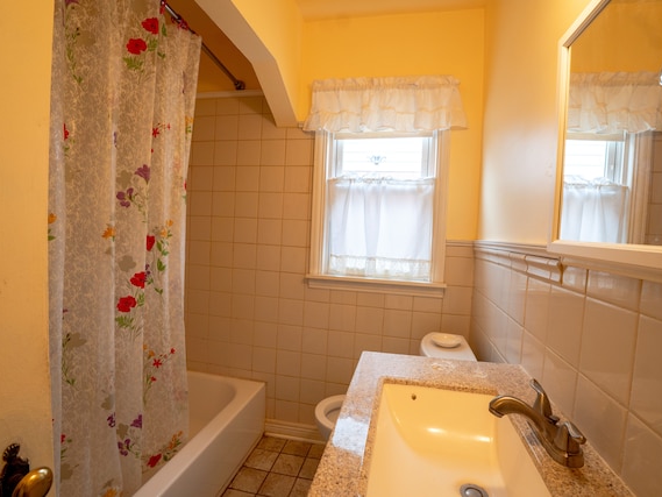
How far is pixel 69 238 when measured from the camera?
0.93 metres

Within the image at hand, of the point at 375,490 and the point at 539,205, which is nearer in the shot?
the point at 375,490

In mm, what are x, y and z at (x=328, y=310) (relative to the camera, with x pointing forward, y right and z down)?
(1761, -9, 362)

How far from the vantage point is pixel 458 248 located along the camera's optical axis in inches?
63.7

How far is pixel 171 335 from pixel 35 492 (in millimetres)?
952

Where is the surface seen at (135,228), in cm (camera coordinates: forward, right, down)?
(108, -69, -7)

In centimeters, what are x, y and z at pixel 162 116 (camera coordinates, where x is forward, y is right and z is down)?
(119, -66, -51)

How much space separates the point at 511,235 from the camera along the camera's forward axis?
108cm

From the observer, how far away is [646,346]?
450mm

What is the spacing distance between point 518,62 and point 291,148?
3.82 feet

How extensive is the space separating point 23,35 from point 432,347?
4.93 feet

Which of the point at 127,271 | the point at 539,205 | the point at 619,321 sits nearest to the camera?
the point at 619,321

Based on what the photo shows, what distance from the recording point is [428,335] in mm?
1478

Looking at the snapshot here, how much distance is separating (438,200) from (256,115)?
3.91 ft

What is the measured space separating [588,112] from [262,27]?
1.23 metres

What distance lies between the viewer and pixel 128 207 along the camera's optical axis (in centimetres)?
108

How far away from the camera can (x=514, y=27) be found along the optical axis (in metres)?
1.14

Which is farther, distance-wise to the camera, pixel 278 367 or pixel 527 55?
pixel 278 367

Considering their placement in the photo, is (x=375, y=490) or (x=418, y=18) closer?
(x=375, y=490)

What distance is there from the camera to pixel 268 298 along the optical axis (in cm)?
185

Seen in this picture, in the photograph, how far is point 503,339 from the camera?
42.7 inches

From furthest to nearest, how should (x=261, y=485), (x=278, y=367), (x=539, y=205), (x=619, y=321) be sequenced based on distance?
(x=278, y=367) → (x=261, y=485) → (x=539, y=205) → (x=619, y=321)

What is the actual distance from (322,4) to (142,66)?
40.6 inches
